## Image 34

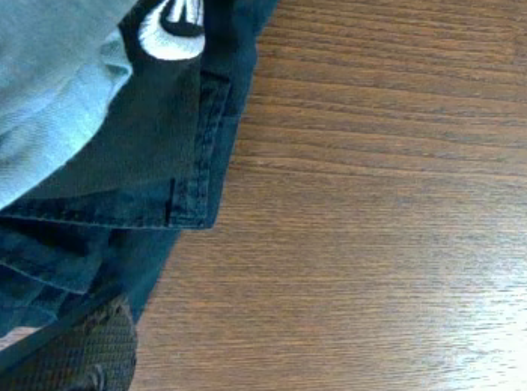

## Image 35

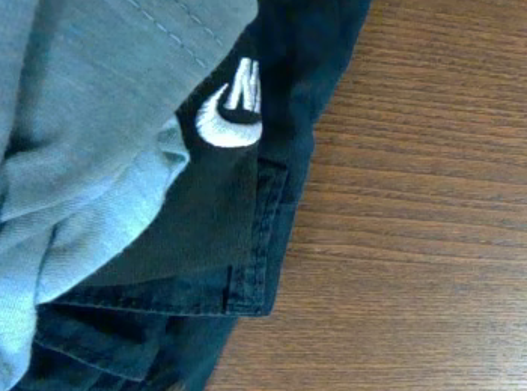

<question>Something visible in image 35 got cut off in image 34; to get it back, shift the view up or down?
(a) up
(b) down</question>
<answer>(a)</answer>
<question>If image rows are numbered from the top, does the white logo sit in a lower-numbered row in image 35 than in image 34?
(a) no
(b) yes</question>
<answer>(a)</answer>
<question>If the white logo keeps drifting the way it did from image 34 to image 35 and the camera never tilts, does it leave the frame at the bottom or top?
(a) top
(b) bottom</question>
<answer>(b)</answer>
